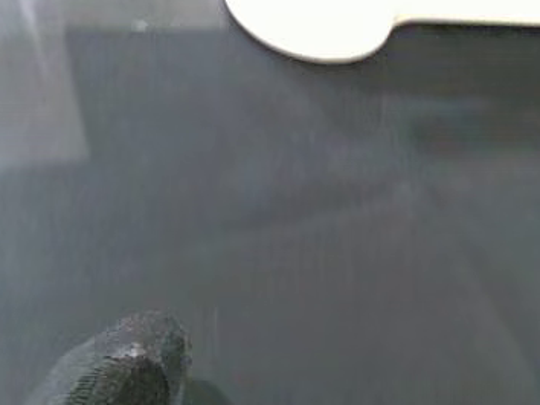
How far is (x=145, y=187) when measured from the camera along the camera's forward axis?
0.514 ft

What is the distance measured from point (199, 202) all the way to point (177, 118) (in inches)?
1.10

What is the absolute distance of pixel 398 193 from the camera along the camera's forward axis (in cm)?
17.2

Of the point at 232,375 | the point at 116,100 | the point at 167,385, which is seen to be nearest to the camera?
the point at 167,385

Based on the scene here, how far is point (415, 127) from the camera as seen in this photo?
0.188 m

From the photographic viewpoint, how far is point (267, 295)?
5.68 inches

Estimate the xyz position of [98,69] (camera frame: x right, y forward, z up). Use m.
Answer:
(-0.046, 0.178, 0.035)

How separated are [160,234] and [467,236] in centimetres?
8.2

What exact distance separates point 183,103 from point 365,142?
5.2 cm

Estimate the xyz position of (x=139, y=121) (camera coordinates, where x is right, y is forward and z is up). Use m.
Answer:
(-0.033, 0.169, 0.021)

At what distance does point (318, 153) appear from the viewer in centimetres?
17.5

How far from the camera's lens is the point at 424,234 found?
16.5 centimetres

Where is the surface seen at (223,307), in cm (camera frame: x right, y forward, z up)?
(-1.0, 14.0, -2.4)

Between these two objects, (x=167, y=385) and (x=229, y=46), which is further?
(x=229, y=46)

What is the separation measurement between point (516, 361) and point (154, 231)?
9.3cm

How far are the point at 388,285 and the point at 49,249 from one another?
0.078m

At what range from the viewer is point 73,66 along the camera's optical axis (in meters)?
0.177

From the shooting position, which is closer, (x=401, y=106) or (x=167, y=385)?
(x=167, y=385)

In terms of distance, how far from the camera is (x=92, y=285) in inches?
5.40

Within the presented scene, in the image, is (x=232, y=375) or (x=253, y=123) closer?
(x=232, y=375)

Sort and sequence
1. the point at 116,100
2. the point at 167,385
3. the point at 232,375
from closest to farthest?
1. the point at 167,385
2. the point at 232,375
3. the point at 116,100

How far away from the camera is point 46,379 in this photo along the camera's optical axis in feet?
0.256

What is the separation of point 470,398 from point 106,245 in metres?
0.090
